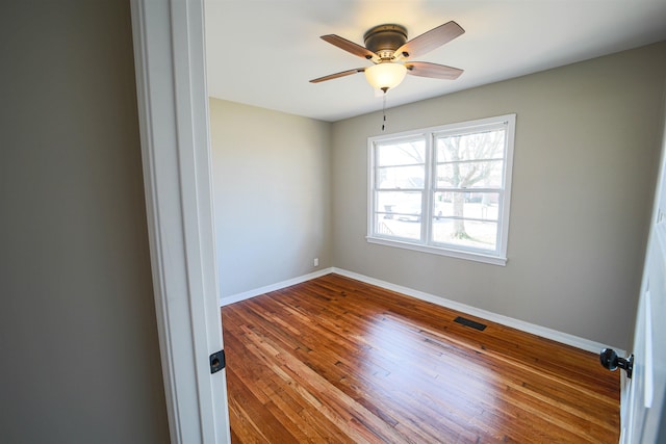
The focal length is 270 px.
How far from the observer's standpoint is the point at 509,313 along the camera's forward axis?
292cm

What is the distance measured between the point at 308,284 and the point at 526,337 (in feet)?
9.11

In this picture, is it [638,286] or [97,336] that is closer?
[97,336]

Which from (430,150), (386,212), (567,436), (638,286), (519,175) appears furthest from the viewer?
(386,212)

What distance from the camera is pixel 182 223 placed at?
0.71 meters

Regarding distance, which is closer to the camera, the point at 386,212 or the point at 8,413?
the point at 8,413

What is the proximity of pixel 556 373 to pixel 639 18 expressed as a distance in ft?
8.40

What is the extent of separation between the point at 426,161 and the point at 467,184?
593 millimetres

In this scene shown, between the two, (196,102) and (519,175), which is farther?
(519,175)

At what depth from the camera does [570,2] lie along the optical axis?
1.57 metres

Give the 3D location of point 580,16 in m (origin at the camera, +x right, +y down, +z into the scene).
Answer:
(1.54, -1.28, 1.70)

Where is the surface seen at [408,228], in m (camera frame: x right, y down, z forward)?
(1.06, 0.09, 3.83)

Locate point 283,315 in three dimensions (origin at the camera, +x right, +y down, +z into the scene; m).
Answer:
(-0.59, 1.11, 3.23)

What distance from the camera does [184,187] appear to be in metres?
0.70

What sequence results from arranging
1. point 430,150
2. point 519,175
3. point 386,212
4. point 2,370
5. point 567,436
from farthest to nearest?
point 386,212
point 430,150
point 519,175
point 567,436
point 2,370

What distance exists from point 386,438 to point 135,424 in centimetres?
143

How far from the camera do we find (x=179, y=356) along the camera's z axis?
740mm

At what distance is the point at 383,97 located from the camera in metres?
3.19

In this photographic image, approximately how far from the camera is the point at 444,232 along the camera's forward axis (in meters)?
3.42

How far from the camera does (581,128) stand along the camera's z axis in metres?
2.40

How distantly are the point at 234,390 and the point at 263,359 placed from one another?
1.28 ft

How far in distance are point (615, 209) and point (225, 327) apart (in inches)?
150

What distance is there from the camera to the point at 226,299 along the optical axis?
11.6ft
